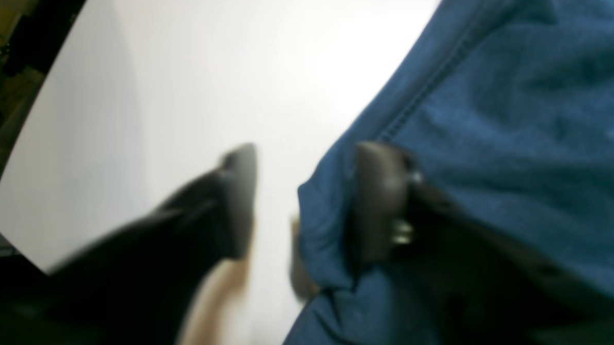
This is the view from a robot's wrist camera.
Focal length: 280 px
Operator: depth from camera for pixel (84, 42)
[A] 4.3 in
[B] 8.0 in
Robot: [B] 8.0 in
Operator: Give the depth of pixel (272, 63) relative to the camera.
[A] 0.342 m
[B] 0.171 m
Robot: [B] 0.171 m
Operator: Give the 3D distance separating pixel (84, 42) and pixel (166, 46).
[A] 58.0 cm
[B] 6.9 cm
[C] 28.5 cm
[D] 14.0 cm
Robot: [B] 6.9 cm
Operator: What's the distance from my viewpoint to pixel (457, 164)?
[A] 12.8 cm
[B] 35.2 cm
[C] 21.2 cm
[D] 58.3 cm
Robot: [A] 12.8 cm
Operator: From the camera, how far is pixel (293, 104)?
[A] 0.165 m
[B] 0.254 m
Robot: [A] 0.165 m
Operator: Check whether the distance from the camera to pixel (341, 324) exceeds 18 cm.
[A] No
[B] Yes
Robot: [A] No
